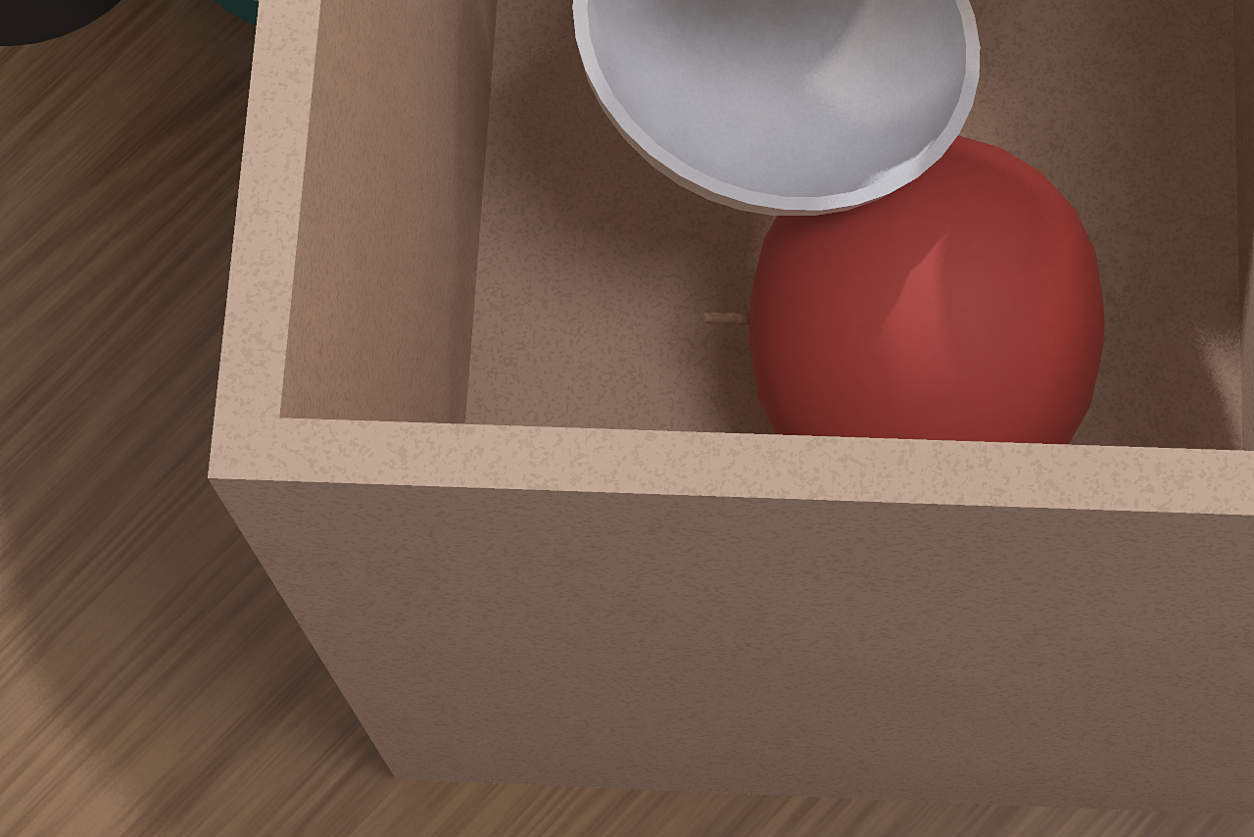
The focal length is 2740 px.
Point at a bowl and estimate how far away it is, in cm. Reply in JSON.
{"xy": [784, 93], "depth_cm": 58.6}
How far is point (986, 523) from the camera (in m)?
0.412
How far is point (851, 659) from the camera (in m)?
0.493
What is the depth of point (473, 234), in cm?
64.6
